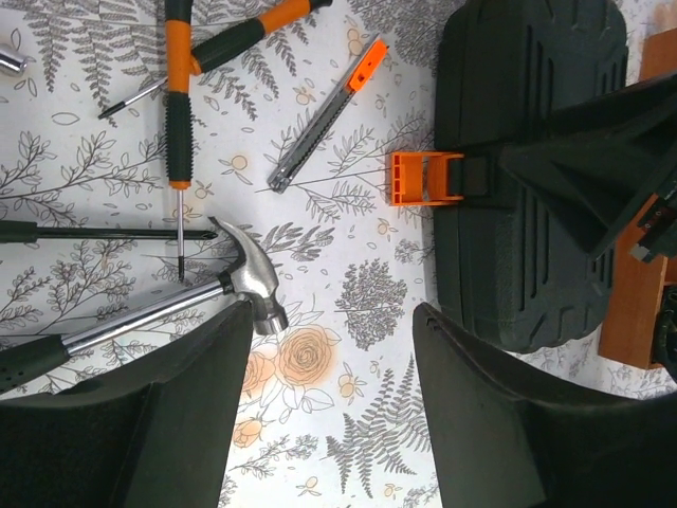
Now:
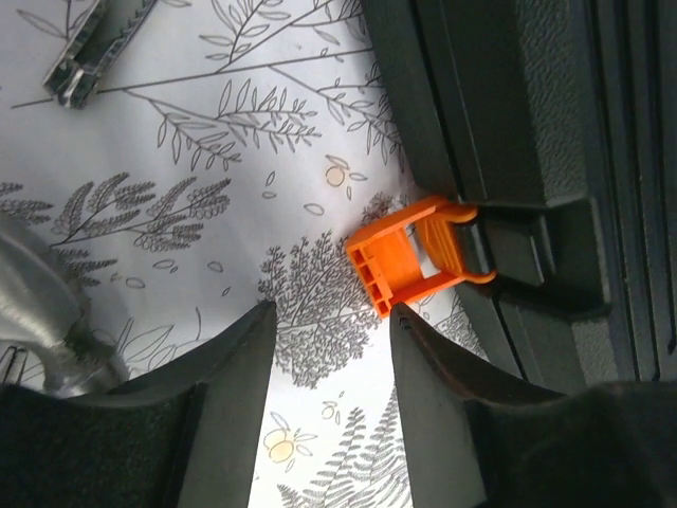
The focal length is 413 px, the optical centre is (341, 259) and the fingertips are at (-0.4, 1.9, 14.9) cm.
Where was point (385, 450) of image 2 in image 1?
[405, 402]
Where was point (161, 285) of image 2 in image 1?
[299, 279]
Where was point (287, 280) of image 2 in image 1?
[356, 283]
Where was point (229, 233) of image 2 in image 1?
[331, 255]
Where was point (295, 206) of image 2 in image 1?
[363, 243]
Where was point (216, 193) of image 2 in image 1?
[328, 234]
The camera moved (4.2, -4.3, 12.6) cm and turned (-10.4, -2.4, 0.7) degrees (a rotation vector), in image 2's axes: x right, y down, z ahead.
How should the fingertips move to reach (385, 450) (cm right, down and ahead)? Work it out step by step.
In image 1: (405, 402)
Lens distortion: small
Corrected for the turn = (405, 402) rotated by (10.4, 2.4, -0.7) degrees = (421, 322)
Parallax in y = 322 − 450 = -128 px
Pixels from centre = 322 − 259 = 63 px
Depth = (focal length × move down − pixels from centre × move ahead) ÷ parallax = (413 × (-4.3) − 63 × 12.6) ÷ (-128) = (-1775.9 − 793.8) ÷ (-128) = -2569.7 ÷ (-128) = 20.1 cm
Right of the camera = (x − centre x) × depth ÷ focal length = (385 − 341) × 20.1 ÷ 413 = 2.1 cm
Down from the camera = (y − centre y) × depth ÷ focal length = (450 − 259) × 20.1 ÷ 413 = 9.3 cm
From the fingertips = (right, down, depth) − fingertips = (2.1, 9.3, 20.1) − (-0.4, 1.9, 14.9) = (2.5, 7.4, 5.2) cm
Would the fingertips close on that exact spot? no
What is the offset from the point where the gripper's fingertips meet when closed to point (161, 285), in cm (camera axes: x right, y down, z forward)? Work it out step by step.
In image 1: (299, 279)
Lens distortion: small
Corrected for the turn = (299, 279) rotated by (10.4, 2.4, -0.7) degrees = (316, 204)
Parallax in x = 316 − 161 = 155 px
Pixels from centre = 316 − 341 = -25 px
Depth = (focal length × move right − pixels from centre × move ahead) ÷ parallax = (413 × 4.2 − (-25) × 12.6) ÷ 155 = (1734.6 − (-315)) ÷ 155 = 2049.6 ÷ 155 = 13.2 cm
Right of the camera = (x − centre x) × depth ÷ focal length = (161 − 341) × 13.2 ÷ 413 = -5.8 cm
Down from the camera = (y − centre y) × depth ÷ focal length = (285 − 259) × 13.2 ÷ 413 = 0.8 cm
From the fingertips = (right, down, depth) − fingertips = (-5.8, 0.8, 13.2) − (-0.4, 1.9, 14.9) = (-5.4, -1.1, -1.7) cm
Would the fingertips close on that exact spot? no
